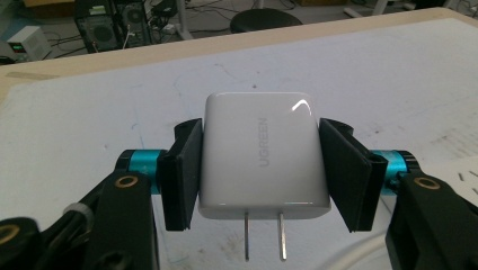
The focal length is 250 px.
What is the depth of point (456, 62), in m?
0.387
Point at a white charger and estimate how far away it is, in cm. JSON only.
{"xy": [263, 171], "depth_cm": 7.8}
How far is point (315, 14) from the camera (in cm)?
230.5
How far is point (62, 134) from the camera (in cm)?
24.1
